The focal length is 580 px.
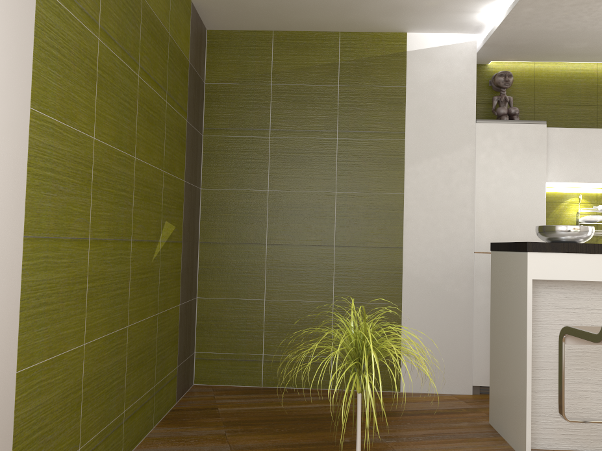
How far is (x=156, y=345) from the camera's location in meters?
3.37

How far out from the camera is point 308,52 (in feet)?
14.6

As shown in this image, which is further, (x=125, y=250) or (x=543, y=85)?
(x=543, y=85)

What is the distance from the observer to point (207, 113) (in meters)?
4.47

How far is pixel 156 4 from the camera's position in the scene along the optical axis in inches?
124

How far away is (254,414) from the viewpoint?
3.68m

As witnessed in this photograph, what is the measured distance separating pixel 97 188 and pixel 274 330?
7.54 ft

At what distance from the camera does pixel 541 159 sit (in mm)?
4374

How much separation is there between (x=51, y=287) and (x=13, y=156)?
512 millimetres

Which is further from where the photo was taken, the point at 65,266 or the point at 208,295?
the point at 208,295

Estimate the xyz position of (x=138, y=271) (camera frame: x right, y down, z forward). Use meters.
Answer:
(-0.84, 0.24, 2.99)

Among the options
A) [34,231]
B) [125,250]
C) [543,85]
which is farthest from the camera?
[543,85]

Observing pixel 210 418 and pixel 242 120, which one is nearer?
pixel 210 418

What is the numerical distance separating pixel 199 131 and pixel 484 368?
278cm

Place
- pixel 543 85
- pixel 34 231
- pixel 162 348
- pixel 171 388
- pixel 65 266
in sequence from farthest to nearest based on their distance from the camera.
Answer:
1. pixel 543 85
2. pixel 171 388
3. pixel 162 348
4. pixel 65 266
5. pixel 34 231

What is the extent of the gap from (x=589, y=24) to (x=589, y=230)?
165 cm

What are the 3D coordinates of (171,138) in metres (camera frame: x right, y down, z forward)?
(-0.80, -0.54, 3.54)

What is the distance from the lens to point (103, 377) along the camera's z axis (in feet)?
8.35

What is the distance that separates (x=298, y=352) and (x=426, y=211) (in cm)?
145

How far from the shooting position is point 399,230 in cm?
438

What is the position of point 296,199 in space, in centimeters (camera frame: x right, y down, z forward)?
(-3, -20, 442)

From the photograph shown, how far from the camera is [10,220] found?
5.72ft

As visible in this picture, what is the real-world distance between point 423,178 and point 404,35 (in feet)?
3.69
